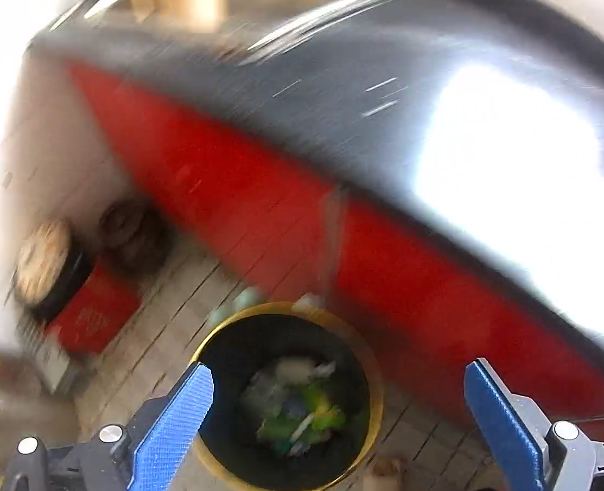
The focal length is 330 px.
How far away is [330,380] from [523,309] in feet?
1.471

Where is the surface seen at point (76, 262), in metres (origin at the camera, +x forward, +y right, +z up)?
(0.689, -0.559, -0.029)

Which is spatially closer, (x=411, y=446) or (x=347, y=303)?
(x=347, y=303)

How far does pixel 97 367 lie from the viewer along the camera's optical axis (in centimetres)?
85.6

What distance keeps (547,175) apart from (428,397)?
595 mm

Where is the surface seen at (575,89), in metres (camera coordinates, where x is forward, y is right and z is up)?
(0.251, 0.298, 0.187)

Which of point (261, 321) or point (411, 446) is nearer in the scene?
point (261, 321)

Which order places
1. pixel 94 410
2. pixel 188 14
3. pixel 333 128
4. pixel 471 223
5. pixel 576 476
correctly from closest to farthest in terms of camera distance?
pixel 576 476 → pixel 471 223 → pixel 333 128 → pixel 188 14 → pixel 94 410

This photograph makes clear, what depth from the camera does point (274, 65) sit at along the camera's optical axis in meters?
0.241

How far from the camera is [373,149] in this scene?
0.633 ft

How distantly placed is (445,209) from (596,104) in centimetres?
29.7

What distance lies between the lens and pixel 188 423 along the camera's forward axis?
87mm

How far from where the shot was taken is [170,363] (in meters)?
0.867

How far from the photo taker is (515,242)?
0.529 feet

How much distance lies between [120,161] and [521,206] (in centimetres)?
97.5

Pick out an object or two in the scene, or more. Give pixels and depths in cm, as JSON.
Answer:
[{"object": "yellow-rimmed bin", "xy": [372, 382], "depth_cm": 38.0}]

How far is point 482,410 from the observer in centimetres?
8.5

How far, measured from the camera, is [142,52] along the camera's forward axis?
276 mm
